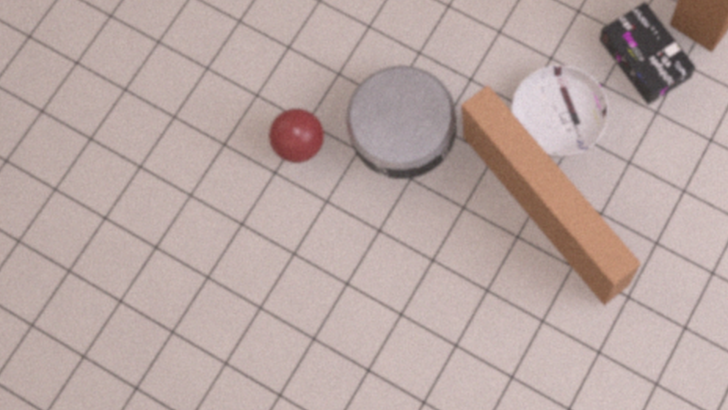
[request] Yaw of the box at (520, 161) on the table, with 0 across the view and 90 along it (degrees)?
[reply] 53
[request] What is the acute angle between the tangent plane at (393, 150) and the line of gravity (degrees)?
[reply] 90
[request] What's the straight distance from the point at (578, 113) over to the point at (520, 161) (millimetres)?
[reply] 107
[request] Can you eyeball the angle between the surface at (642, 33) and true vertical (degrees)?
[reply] 90
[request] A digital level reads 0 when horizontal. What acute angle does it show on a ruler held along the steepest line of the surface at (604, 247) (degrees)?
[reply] 0
